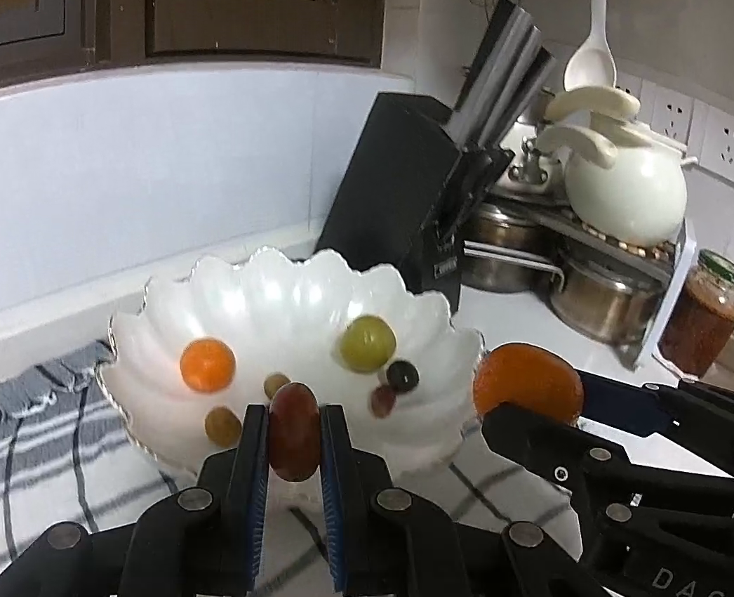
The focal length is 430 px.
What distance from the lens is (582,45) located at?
0.43 metres

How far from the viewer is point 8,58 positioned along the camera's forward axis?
0.915 ft

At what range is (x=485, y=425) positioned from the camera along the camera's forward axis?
143 mm

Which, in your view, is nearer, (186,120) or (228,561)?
(228,561)

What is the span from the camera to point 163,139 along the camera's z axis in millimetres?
344

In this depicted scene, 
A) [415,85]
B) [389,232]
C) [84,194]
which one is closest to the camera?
[84,194]

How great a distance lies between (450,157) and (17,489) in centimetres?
42.5

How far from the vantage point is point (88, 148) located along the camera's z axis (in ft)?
0.96

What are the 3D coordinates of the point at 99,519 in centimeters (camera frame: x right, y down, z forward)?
(-16.5, 14.4, 21.1)

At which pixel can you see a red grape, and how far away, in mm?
(295, 433), 110 mm

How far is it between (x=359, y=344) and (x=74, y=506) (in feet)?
0.83

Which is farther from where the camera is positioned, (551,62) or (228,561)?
(551,62)

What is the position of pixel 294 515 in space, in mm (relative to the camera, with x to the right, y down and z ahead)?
(-43, 139, 250)

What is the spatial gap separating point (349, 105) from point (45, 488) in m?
0.51

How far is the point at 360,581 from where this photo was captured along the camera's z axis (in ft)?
0.20

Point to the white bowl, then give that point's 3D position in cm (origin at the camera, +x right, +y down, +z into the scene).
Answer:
(299, 279), at (-6.6, -1.8, 41.9)

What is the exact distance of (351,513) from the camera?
0.233 feet

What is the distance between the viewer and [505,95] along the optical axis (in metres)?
0.33

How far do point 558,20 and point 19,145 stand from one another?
2.031ft
